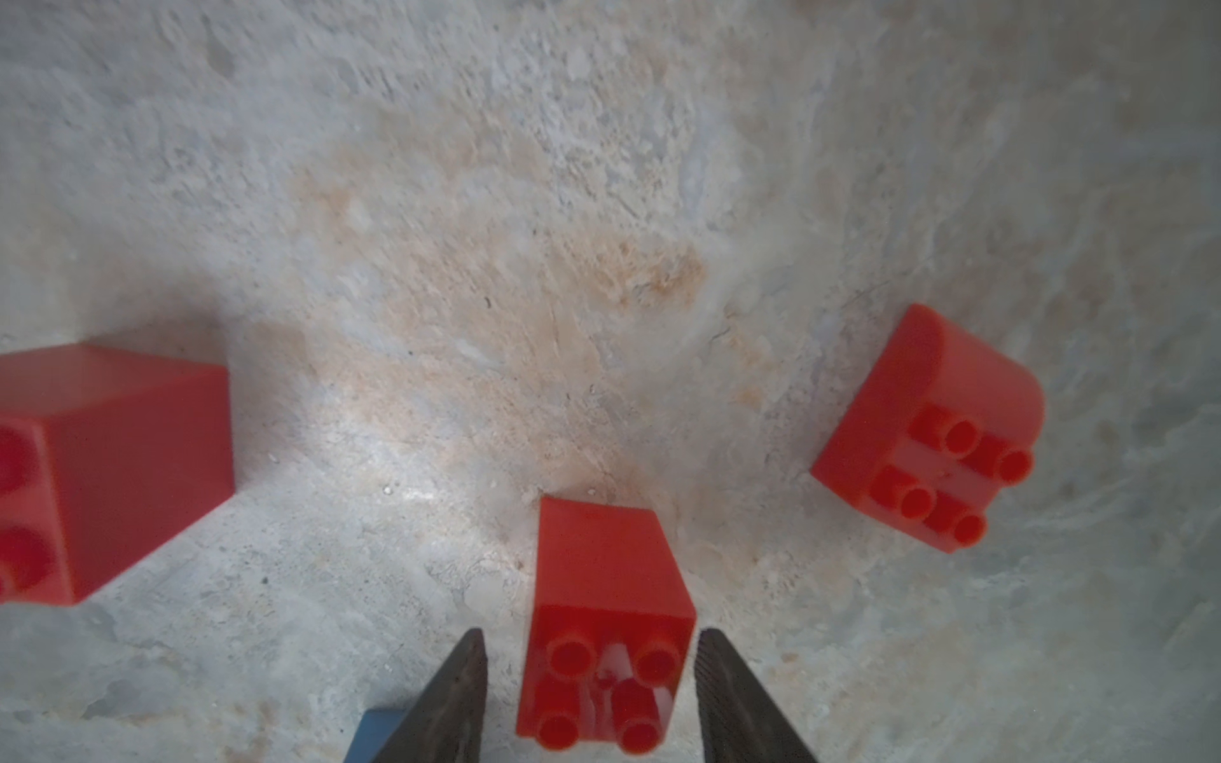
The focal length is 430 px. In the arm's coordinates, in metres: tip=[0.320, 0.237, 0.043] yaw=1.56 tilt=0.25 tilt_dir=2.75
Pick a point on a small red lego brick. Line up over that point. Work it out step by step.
Small red lego brick: pixel (935, 435)
Where the gripper would land: (596, 645)
Gap right in the picture ≈ 0.076 m
Gap up in the picture ≈ 0.043 m
Picture right, in the arm's axes = (cos(yaw), sin(yaw)) = (cos(1.56), sin(1.56)) = (0.011, 1.000)
Picture up, in the arm's axes = (-sin(yaw), cos(yaw)) = (-1.000, 0.011)
Move = gap right · picture right + gap up · picture up = 0.076 · (0.011, 1.000) + 0.043 · (-1.000, 0.011) = (-0.042, 0.076) m
Target = tip + move = (0.320, 0.237) + (-0.042, 0.076) = (0.278, 0.313) m
Length of the move = √((-0.042)² + 0.076²) = 0.087 m
Lined up already (within 0.02 m)? 0.087 ≥ 0.02, so no
